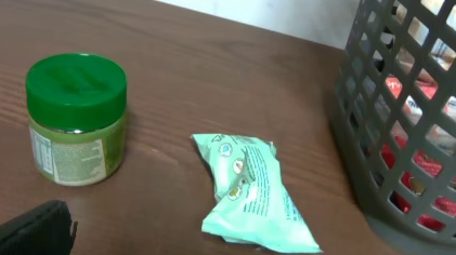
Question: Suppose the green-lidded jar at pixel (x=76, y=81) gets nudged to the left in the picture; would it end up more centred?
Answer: no

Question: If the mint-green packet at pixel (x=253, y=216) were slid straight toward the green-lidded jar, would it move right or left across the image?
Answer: left

